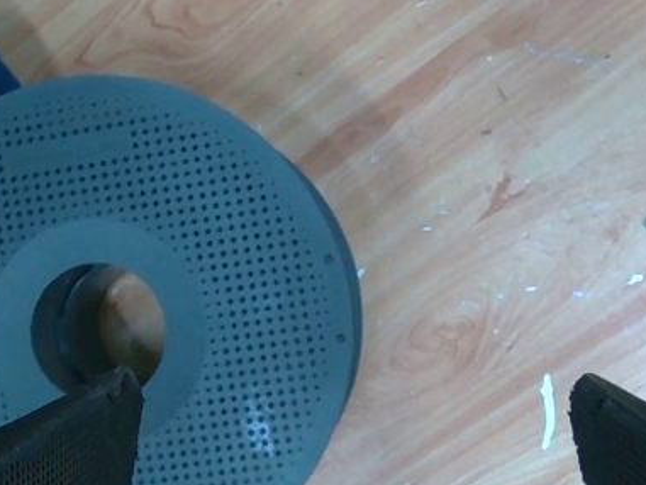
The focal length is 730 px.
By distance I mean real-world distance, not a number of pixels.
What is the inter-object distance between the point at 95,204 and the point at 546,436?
0.219m

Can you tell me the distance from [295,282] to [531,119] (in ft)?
0.457

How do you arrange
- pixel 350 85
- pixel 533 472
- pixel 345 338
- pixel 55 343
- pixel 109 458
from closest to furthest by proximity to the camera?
1. pixel 109 458
2. pixel 345 338
3. pixel 55 343
4. pixel 533 472
5. pixel 350 85

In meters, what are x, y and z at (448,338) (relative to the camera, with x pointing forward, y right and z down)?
(0.334, 0.058, 0.044)

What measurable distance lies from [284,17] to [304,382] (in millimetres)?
177

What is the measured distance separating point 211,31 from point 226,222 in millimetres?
122

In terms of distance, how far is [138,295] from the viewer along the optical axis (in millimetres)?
357

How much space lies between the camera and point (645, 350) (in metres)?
0.321

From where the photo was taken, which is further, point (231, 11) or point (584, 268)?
point (231, 11)

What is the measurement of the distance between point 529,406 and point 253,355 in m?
0.134

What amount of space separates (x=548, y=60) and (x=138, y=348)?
0.235m

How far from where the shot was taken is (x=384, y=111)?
1.130 feet

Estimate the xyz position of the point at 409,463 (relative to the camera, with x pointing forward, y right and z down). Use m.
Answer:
(0.334, 0.040, 0.103)

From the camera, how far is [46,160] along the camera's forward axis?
0.290m

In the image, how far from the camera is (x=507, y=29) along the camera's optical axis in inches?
13.31

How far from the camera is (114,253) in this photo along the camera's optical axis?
11.30 inches

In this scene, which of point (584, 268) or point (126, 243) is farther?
point (584, 268)

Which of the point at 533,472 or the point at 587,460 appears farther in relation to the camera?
the point at 533,472

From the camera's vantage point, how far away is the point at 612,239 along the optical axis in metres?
0.326

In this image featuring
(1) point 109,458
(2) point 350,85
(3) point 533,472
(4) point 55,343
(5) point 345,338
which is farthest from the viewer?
(2) point 350,85

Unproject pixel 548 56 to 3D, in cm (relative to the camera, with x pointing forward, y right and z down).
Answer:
(33.5, 10.3, -8.4)

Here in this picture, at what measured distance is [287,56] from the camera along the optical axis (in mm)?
352

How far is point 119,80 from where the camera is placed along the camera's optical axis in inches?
11.33
